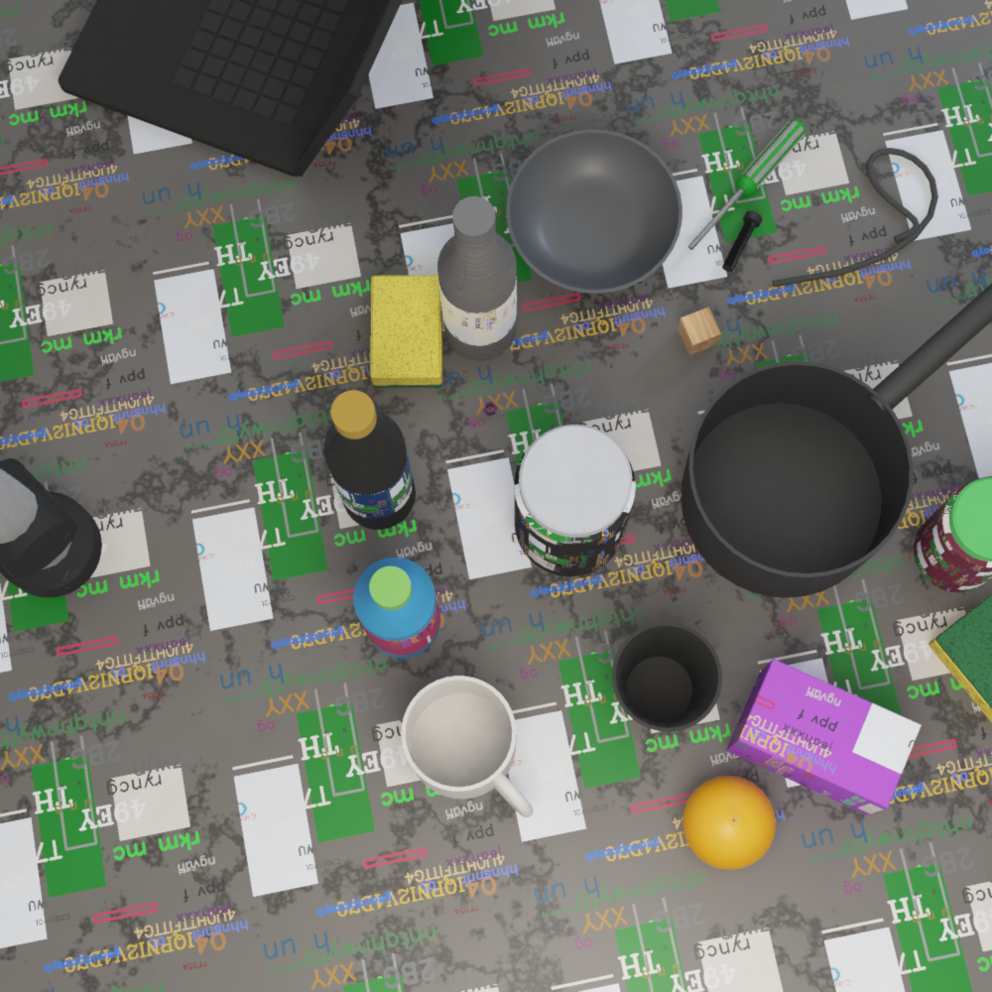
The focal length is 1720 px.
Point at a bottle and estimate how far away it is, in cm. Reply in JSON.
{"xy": [477, 284], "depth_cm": 127.7}
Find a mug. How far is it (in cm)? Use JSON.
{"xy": [462, 740], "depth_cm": 134.8}
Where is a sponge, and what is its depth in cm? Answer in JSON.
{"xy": [406, 331], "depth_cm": 140.4}
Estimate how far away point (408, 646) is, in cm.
131.8
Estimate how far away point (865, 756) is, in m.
1.268
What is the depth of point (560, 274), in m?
1.431
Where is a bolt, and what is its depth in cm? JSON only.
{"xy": [742, 239], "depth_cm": 143.9}
